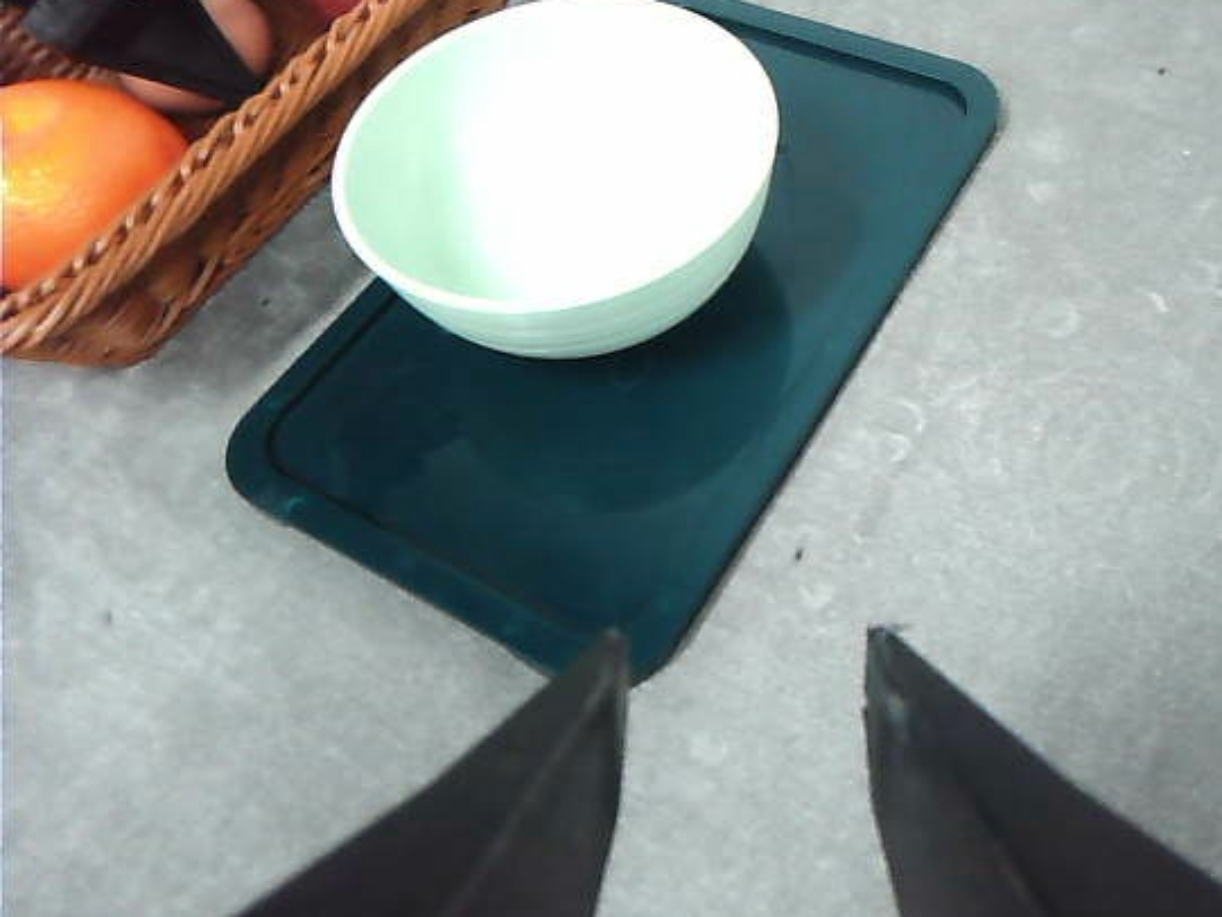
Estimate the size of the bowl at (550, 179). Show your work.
True size ≈ 13.0 cm
Opposite edges: (333, 176), (769, 176)
Size in pixels = 769 - 333 = 436 px
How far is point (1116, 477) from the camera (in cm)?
29.8
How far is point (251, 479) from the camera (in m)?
0.314
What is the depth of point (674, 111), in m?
0.343
